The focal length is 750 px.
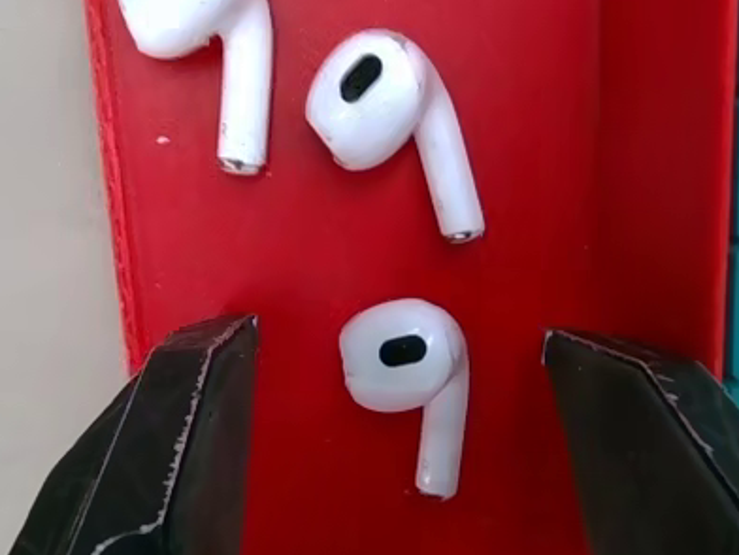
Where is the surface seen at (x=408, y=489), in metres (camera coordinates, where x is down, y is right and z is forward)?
(0.032, 0.006, 0.113)

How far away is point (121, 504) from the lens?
2.40 inches

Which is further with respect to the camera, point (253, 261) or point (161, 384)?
point (253, 261)

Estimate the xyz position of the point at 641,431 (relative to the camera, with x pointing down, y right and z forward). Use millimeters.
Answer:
(16, 28, 77)

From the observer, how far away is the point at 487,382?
111mm

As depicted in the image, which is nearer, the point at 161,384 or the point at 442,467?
the point at 161,384

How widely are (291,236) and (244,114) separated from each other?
18 mm

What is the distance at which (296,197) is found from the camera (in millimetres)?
105

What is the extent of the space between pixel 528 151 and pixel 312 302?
1.48 inches

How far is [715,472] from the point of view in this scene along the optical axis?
66 mm

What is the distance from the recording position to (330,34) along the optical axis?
102 millimetres

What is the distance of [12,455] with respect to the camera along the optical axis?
4.37 inches

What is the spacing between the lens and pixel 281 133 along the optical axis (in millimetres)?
104

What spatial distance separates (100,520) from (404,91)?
62mm

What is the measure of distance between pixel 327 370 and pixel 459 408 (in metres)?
0.020

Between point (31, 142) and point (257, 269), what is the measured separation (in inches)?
1.42

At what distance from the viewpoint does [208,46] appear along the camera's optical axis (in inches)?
3.97

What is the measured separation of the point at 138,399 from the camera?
0.072 m

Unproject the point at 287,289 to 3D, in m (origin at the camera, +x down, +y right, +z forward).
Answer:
(0.002, -0.012, 0.107)

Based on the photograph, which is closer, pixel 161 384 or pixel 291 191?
pixel 161 384
